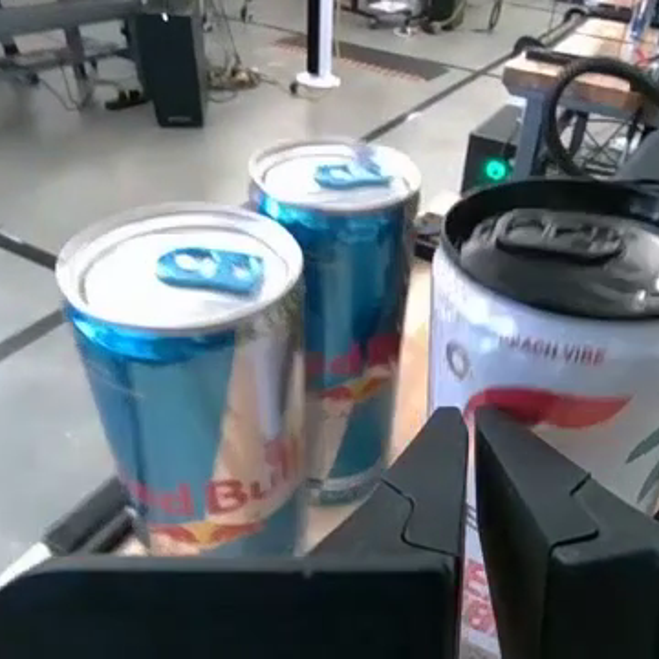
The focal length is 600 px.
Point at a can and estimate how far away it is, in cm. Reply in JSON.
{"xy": [334, 185], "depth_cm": 17.9}
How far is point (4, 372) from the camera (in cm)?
169.6
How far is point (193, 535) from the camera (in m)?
0.154
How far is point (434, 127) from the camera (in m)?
3.687
